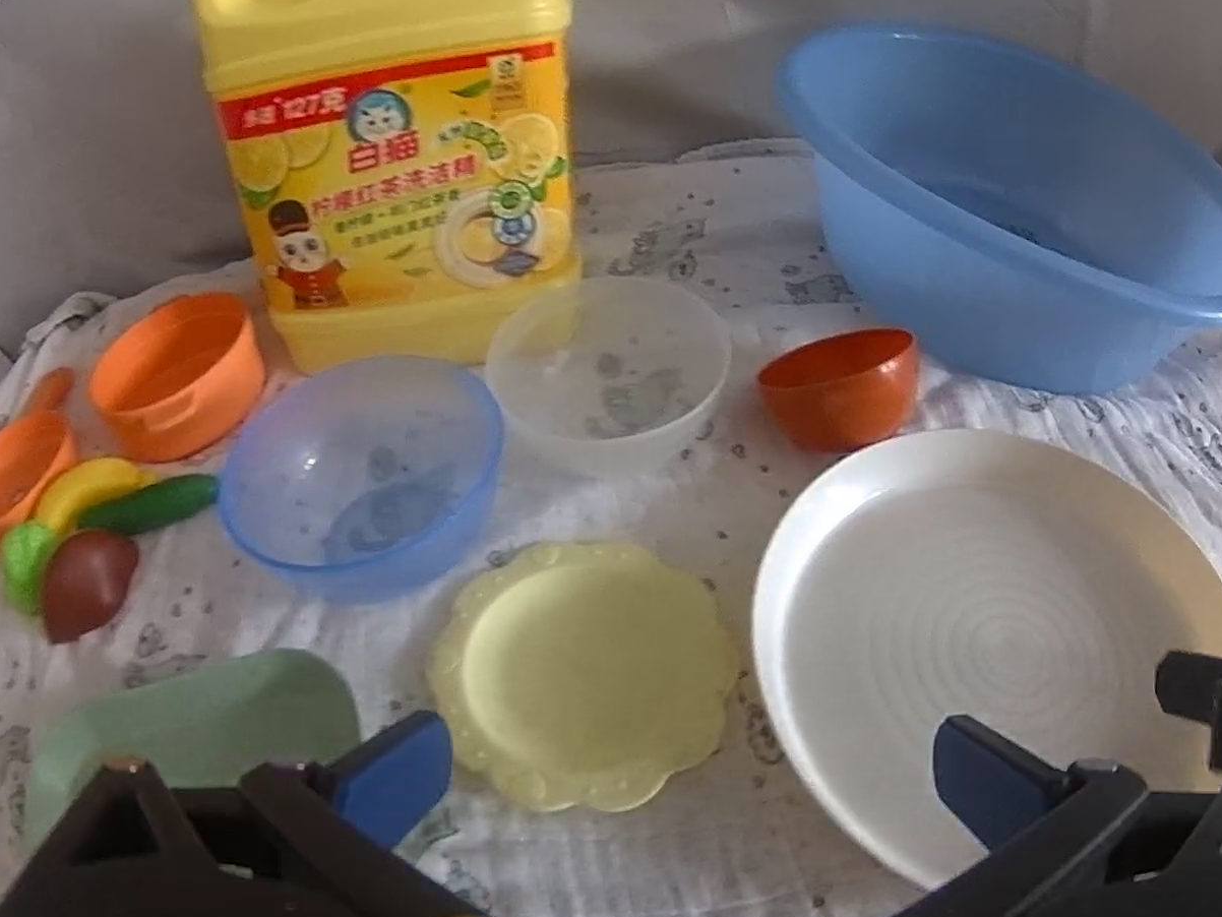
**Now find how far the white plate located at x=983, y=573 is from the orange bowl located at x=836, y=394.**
Approx. 8.6 cm

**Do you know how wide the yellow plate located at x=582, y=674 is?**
Approx. 9.8 cm

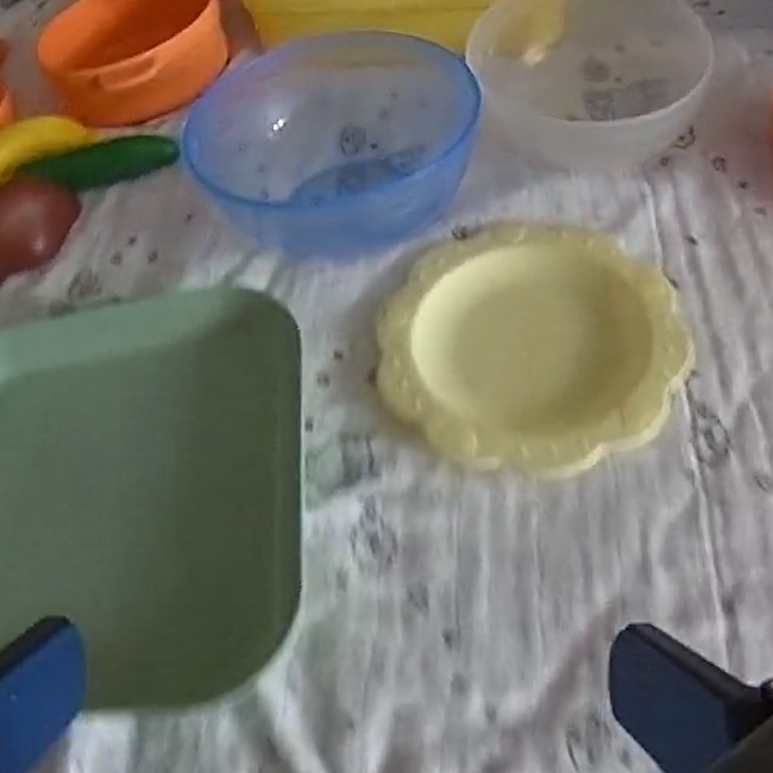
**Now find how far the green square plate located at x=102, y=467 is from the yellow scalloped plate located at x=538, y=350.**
Approx. 14.3 cm

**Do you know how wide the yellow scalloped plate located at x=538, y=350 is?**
Approx. 9.9 cm

